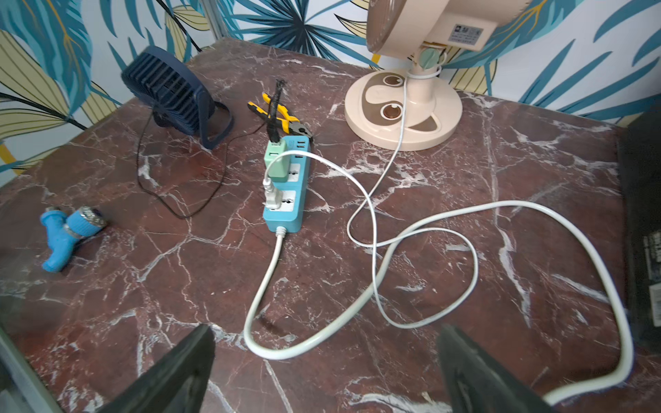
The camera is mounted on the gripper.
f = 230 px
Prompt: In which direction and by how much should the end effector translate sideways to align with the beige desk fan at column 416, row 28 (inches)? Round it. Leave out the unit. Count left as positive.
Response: -4

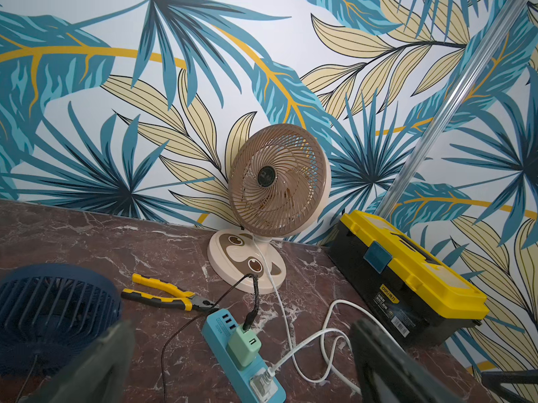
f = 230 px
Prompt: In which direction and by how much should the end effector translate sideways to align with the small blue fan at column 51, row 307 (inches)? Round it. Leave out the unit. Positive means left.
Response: 8

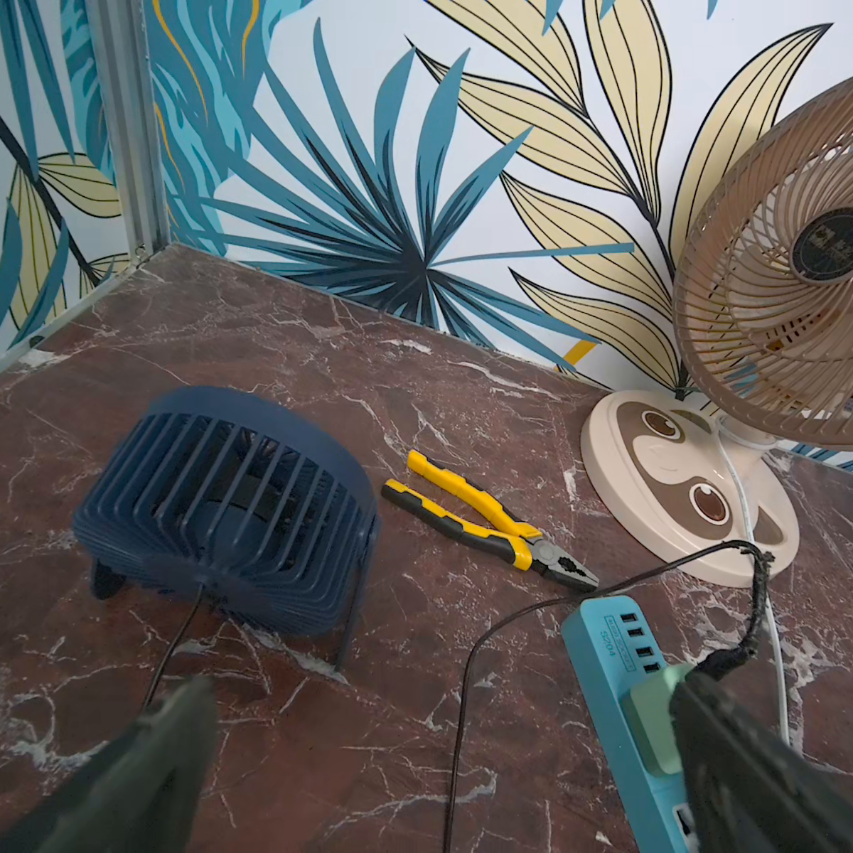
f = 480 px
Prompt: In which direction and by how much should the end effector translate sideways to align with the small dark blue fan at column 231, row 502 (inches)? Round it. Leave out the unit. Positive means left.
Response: 4

